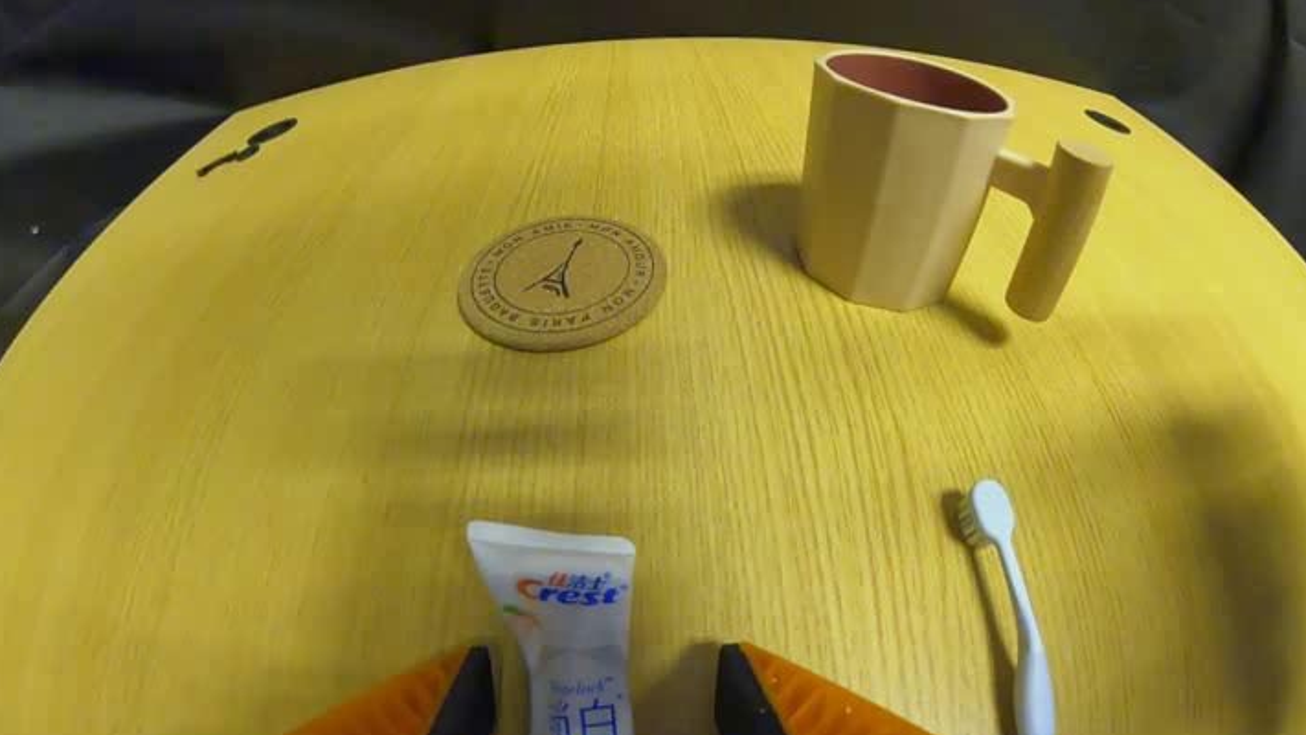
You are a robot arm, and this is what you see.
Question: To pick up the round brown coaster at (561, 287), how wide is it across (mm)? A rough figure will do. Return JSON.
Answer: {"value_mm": 89}

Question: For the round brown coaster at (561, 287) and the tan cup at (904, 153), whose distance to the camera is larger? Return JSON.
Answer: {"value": "round brown coaster"}

